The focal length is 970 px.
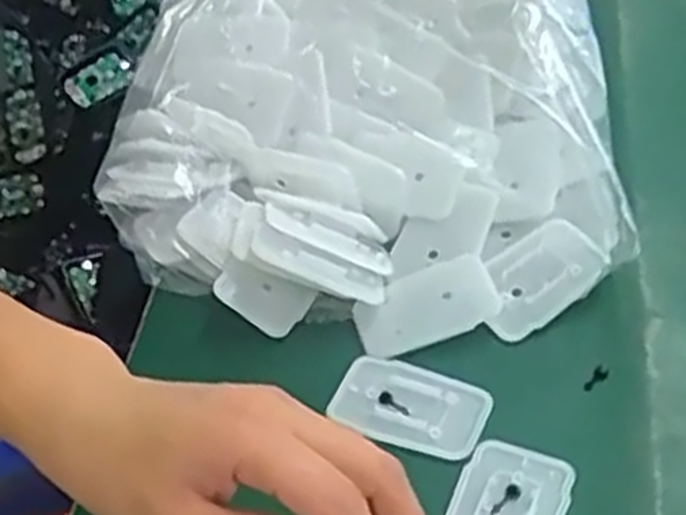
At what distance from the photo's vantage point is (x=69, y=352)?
343 mm

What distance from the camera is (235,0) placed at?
0.57 metres

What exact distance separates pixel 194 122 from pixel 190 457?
0.27 meters

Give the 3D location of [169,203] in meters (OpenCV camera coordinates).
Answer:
(-0.090, -0.027, 0.502)

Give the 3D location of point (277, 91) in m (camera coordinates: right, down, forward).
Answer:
(-0.036, -0.089, 0.537)

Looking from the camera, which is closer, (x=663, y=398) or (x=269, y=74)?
(x=663, y=398)

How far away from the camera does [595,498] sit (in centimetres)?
40.0

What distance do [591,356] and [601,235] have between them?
0.06 m

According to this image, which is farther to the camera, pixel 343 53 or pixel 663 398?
pixel 343 53

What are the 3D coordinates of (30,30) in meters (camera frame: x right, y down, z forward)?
(-0.273, -0.197, 0.865)

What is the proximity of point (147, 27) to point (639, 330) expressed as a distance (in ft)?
1.86

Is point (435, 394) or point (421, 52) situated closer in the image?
point (435, 394)

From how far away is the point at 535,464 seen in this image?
410mm

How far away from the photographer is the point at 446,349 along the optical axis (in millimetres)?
460

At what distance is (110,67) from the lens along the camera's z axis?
835 millimetres

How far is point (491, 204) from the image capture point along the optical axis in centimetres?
50.7

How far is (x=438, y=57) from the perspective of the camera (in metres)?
0.53

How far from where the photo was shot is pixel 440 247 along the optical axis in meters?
0.50

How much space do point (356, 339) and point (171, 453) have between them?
0.611 feet

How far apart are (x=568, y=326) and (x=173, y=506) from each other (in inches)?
9.48
